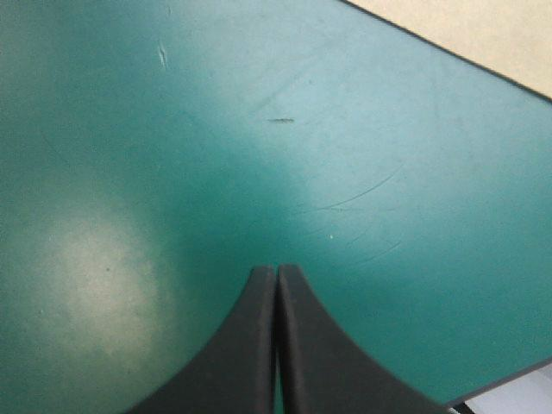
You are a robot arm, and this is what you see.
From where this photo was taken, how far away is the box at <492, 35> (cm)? 15.3 centimetres.
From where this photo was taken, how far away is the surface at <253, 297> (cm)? 9.6 centimetres.
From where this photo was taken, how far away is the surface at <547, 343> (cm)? 15.9 centimetres.
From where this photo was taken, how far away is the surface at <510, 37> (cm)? 15.3 centimetres.
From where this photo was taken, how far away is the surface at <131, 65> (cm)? 14.8 centimetres.
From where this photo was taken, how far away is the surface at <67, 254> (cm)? 15.0 centimetres.
